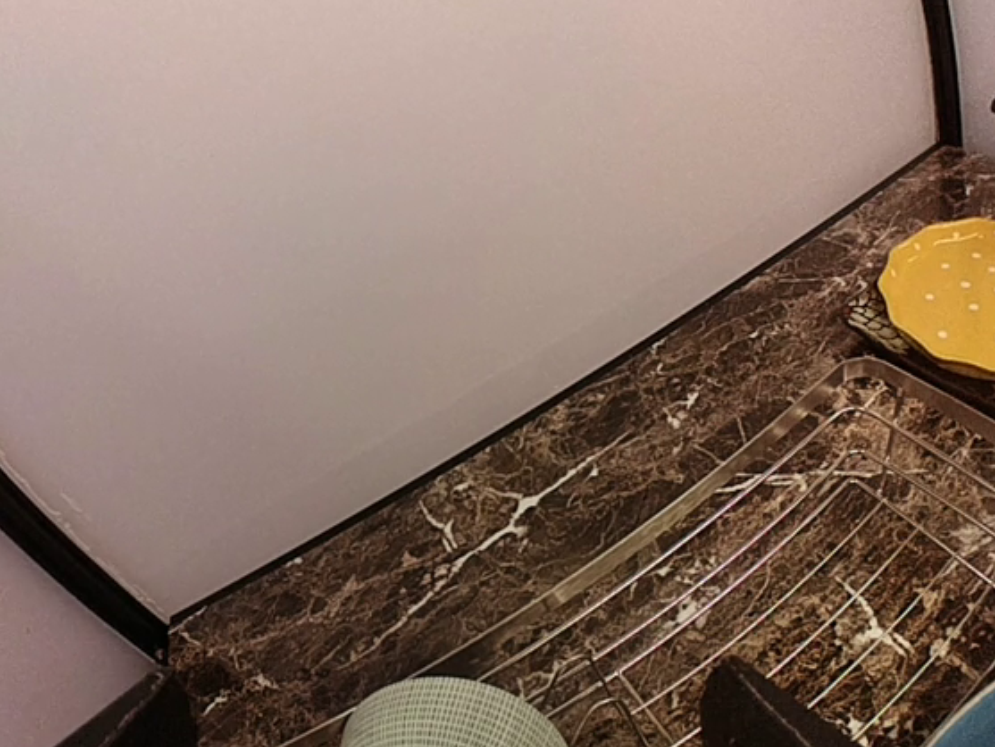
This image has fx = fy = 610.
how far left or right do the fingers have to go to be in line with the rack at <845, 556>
right: 251 mm

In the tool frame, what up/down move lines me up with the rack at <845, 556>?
down: 138 mm

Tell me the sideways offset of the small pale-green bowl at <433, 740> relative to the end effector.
left: 4 mm

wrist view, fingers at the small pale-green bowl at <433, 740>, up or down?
down

